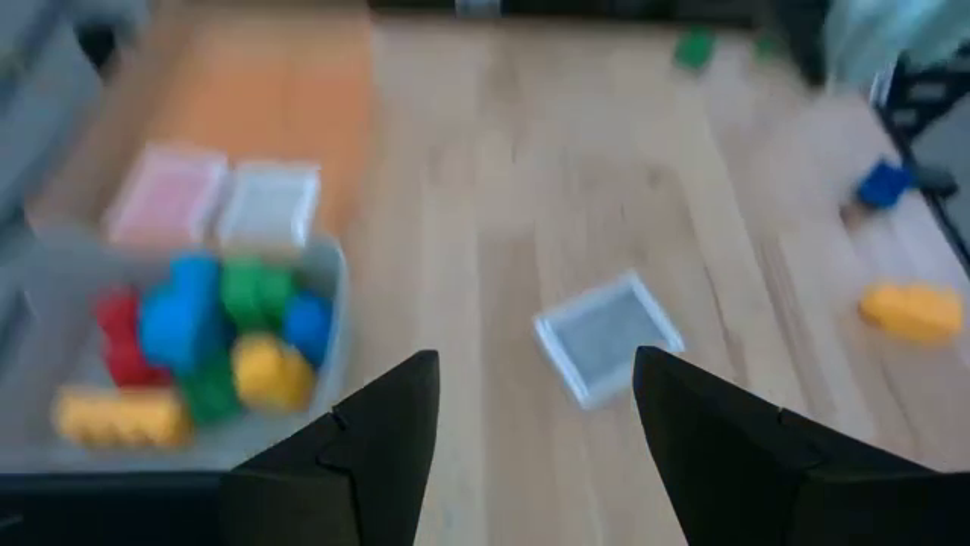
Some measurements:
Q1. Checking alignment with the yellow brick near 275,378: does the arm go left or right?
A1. Left.

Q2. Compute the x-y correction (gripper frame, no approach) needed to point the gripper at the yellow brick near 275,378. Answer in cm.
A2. Left: 13.5 centimetres; down: 9.7 centimetres.

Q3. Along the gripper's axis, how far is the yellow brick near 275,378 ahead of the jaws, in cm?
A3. 15.1 centimetres.

